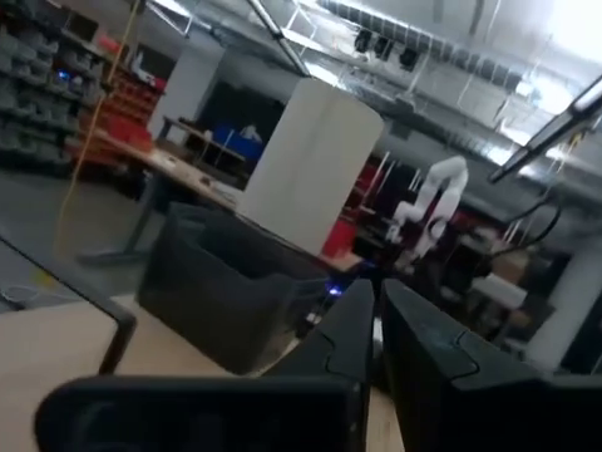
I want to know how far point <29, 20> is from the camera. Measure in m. 3.485 meters
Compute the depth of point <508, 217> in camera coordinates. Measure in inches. 152.5 inches
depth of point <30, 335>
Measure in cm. 35.8 centimeters
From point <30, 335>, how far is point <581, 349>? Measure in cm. 457.6 centimeters
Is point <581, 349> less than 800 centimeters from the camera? yes
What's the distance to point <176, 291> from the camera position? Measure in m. 0.505 meters
